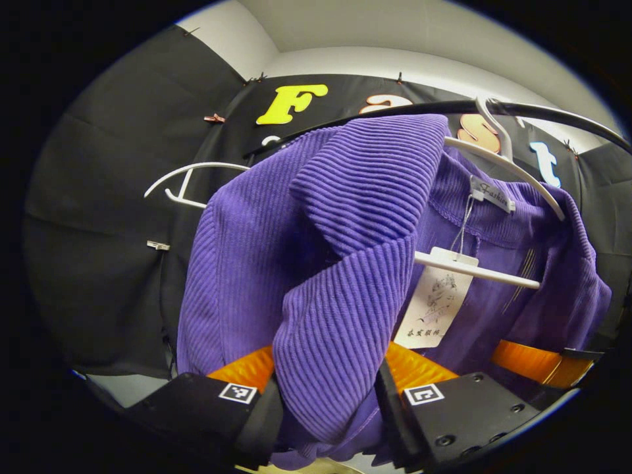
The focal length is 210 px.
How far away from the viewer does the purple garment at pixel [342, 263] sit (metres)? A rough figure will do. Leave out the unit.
0.08
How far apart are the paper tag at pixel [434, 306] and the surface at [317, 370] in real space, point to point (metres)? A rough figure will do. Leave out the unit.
0.10
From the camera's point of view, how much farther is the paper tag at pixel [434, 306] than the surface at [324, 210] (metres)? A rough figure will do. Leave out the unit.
0.03
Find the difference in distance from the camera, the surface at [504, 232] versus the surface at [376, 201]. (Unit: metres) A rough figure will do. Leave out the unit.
0.03
